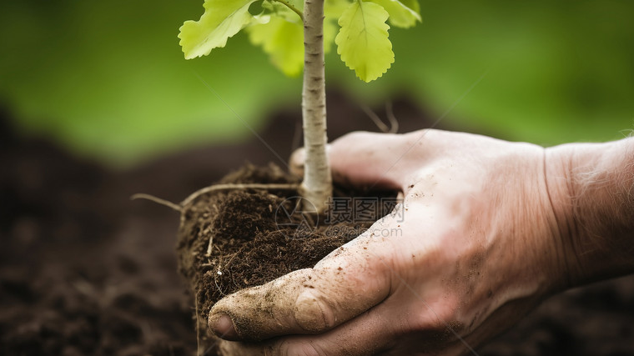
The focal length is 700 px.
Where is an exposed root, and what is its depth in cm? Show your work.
Location: (213, 189)
Opposite edges: (131, 199), (299, 184)
Span in pixels = √((299 − 131)² + (199 − 184)²) = 169 px
True span ≈ 8.5 cm
Depth = focal length × true span ÷ span in pixels = 700 × 8.5 ÷ 169 = 35.2 cm
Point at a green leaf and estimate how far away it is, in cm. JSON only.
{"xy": [221, 19], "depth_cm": 30.4}
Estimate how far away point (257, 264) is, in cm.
30.9
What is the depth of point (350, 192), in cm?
37.5
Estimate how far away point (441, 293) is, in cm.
30.3
